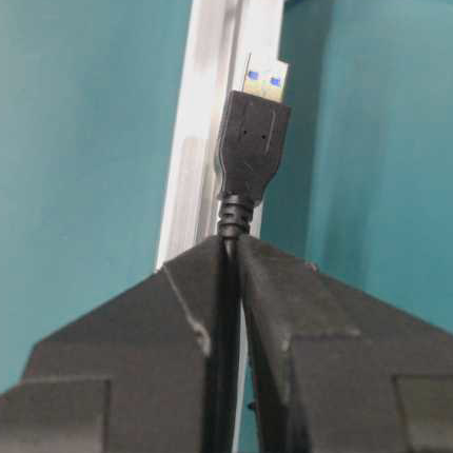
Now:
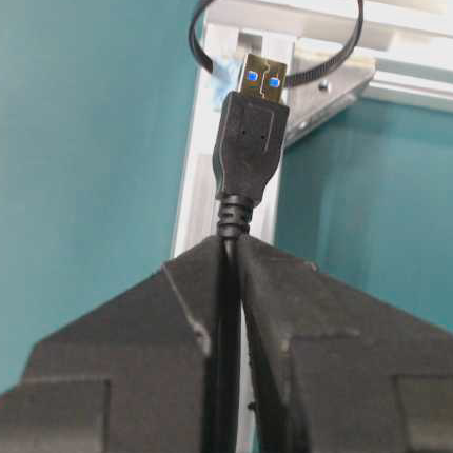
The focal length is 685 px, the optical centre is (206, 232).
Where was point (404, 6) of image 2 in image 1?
out of view
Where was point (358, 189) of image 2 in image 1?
[357, 42]
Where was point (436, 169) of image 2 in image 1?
[432, 24]
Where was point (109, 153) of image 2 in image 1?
[117, 9]
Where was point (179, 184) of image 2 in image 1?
[185, 38]
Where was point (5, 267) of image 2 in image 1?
[22, 112]
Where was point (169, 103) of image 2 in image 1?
out of view
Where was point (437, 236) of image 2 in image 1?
[432, 86]
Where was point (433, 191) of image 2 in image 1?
[429, 45]
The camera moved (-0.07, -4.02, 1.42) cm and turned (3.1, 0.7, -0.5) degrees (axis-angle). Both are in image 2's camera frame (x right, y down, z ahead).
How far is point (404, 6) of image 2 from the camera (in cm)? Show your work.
Same point in image 1: out of view, so can't triangulate
Depth by eye ≈ 23.5 cm
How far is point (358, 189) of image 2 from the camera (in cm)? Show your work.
Same point in image 1: (357, 42)
Lens distortion: small
Corrected for the turn = (357, 42) rotated by (-3.1, -0.7, 0.5) degrees = (348, 83)
Disparity in y = 83 − 189 = -106 px
Pixels from centre = 83 − 232 = -149 px
Depth = (focal length × move down − pixels from centre × move ahead) / disparity = (685 × (-4.02) − (-149) × 1.42) / (-106) = (-2753.7 − (-211.58)) / (-106) = -2542.12 / (-106) = 24.0 cm
